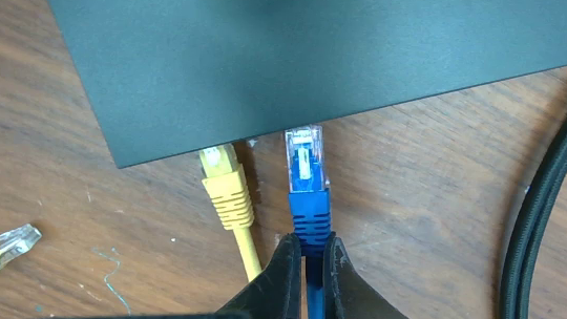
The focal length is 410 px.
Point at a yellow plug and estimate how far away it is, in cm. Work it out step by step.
Location: (225, 183)
Endpoints: (220, 216), (252, 208)
Span in pixels = √((252 − 220)² + (216 − 208)²) = 33 px
Physical span ≈ 1.2 cm
Distance from the camera = focal length × physical span ÷ span in pixels = 410 × 1.2 ÷ 33 = 14.9 cm
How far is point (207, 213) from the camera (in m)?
0.164
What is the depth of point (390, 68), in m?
0.119
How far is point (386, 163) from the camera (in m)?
0.158
